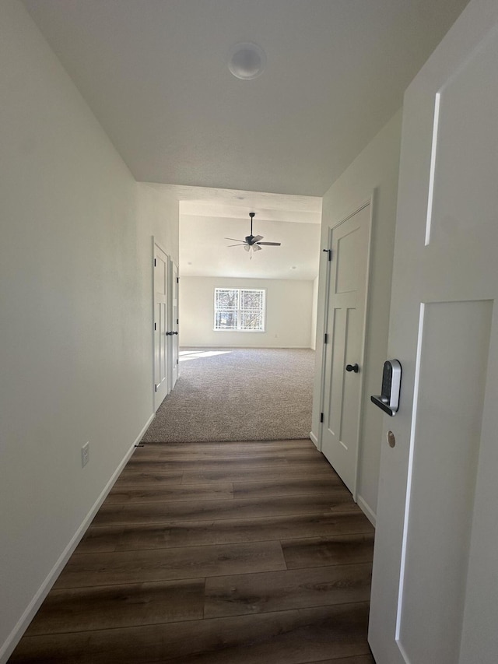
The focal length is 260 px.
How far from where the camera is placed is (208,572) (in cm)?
129

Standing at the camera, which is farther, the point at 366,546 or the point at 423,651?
the point at 366,546

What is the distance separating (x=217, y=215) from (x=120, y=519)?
5014 millimetres

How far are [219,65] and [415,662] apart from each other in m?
2.22

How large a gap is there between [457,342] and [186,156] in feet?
6.49

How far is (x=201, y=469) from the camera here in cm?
210

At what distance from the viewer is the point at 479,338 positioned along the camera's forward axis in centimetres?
58

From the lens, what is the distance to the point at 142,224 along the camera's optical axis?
2453 mm

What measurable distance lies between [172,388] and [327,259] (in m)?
3.05

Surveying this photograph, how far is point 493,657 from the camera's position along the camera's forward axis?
49cm

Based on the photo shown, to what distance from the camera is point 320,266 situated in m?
2.36

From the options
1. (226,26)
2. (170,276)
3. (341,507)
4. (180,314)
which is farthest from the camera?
(180,314)

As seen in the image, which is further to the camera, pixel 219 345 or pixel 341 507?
pixel 219 345

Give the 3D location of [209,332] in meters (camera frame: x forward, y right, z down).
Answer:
(9.11, -1.36, 0.00)

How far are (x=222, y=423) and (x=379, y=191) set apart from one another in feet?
8.41

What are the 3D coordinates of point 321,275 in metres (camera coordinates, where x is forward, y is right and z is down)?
(2.40, 0.66, -0.51)

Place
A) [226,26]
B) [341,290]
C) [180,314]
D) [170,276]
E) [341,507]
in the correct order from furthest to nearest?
[180,314]
[170,276]
[341,290]
[341,507]
[226,26]

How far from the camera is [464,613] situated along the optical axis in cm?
57

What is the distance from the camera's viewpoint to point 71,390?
1343mm

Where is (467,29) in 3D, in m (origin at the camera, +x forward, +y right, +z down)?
(0.60, 0.50, -0.69)

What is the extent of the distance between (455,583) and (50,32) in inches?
88.0

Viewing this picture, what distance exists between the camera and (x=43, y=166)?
3.62 ft

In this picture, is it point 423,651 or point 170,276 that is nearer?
point 423,651
